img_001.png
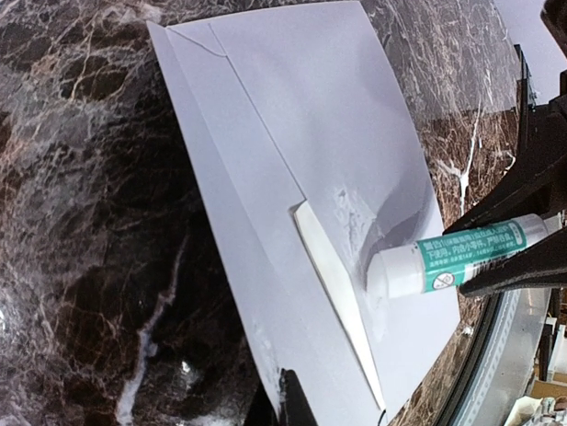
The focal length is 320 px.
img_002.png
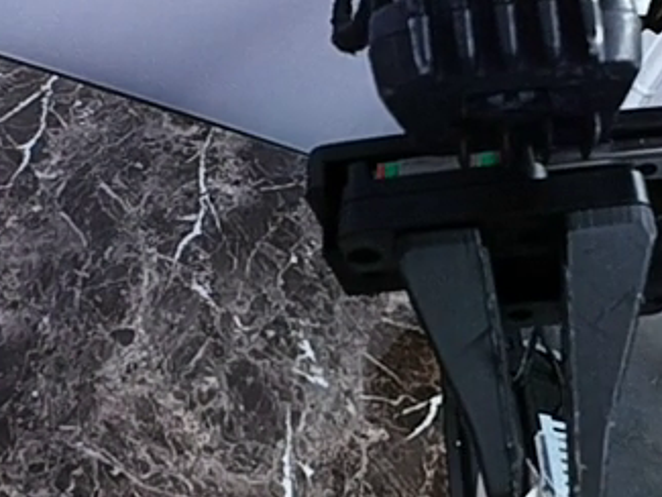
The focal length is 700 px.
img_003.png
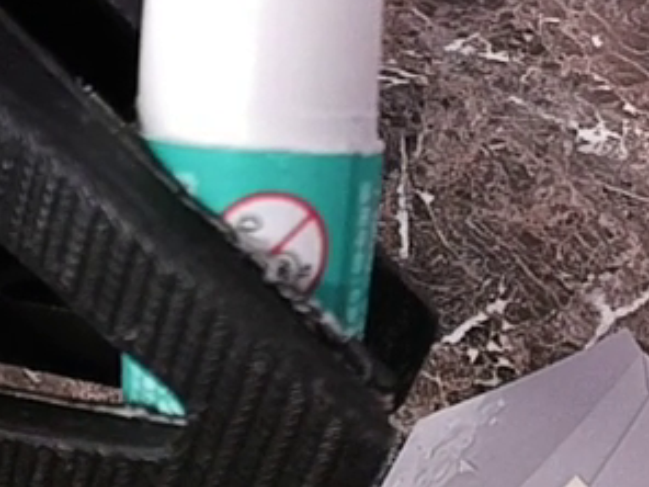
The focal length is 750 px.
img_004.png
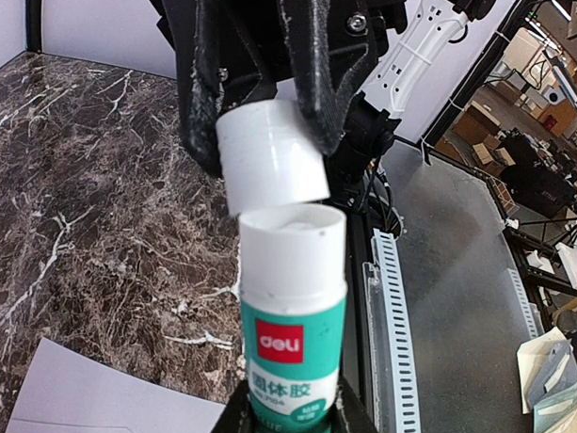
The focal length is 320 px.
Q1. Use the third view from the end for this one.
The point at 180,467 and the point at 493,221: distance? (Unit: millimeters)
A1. Around 319 millimetres, point to point.

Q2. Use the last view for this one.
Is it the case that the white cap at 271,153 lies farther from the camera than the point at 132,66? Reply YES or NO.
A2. NO

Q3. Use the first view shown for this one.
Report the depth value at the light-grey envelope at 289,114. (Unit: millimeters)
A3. Estimated at 111 millimetres.

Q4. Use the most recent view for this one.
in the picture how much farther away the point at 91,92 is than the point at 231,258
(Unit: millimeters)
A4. by 100 millimetres

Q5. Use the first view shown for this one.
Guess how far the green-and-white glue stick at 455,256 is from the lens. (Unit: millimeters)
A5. The depth is 115 millimetres.

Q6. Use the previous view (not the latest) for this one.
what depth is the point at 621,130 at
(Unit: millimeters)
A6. Somewhere near 431 millimetres.

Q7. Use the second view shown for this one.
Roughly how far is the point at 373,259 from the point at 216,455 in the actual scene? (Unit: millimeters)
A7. That's roughly 295 millimetres.

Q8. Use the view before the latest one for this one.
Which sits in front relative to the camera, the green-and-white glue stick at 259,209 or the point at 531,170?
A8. The green-and-white glue stick at 259,209 is nearer.

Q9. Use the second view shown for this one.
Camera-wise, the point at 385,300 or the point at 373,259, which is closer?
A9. The point at 373,259 is in front.

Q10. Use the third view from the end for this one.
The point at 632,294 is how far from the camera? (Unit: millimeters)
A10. About 138 millimetres.

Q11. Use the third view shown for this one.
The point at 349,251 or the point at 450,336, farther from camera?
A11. That would be the point at 450,336.

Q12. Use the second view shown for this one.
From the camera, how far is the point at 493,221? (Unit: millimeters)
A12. Looks like 151 millimetres.

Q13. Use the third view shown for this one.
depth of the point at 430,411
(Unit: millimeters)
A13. 355 millimetres from the camera.

